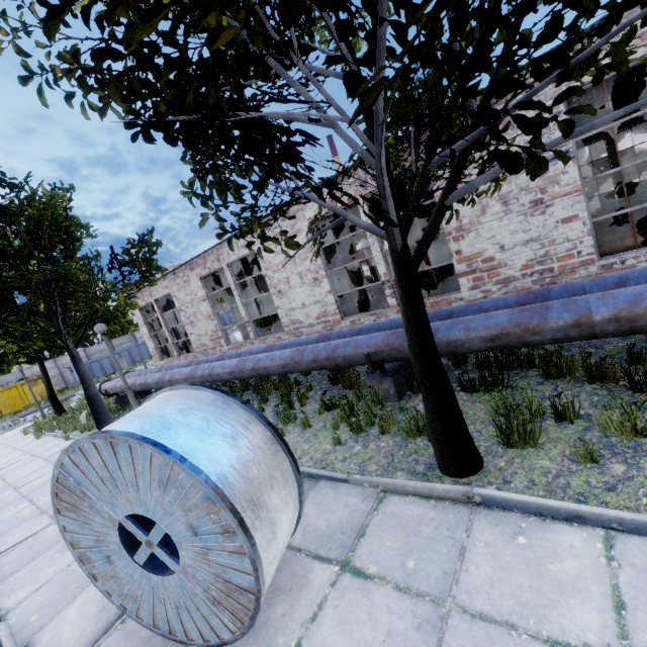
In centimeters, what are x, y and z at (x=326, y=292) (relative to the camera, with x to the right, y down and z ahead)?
(8, -98, 1023)

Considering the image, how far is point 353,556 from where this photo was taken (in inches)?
124

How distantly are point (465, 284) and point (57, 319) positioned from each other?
1131cm

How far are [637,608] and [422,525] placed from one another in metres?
1.55

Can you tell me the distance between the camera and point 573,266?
21.6 feet

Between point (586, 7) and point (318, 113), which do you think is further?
point (318, 113)

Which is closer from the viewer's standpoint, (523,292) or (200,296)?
(523,292)

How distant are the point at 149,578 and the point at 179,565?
417 millimetres

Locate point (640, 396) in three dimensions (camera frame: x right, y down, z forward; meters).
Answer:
(3.86, 0.89, 3.94)

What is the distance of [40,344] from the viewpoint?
902 centimetres

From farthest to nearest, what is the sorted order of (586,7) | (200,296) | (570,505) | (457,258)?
(200,296) > (457,258) > (570,505) > (586,7)

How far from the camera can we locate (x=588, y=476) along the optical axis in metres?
3.11

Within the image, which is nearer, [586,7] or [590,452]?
[586,7]

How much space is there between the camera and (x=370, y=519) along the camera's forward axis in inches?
138

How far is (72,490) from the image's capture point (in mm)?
2785

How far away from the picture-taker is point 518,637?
2.13 m

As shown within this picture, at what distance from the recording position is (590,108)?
2.36m

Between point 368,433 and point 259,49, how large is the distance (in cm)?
500

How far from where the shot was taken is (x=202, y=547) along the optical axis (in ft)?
8.05

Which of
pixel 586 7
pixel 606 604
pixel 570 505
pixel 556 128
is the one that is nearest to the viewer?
pixel 586 7

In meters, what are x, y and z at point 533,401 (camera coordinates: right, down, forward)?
(2.67, 1.00, 4.12)

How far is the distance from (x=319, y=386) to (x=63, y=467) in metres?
5.96

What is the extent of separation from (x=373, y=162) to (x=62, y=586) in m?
6.43
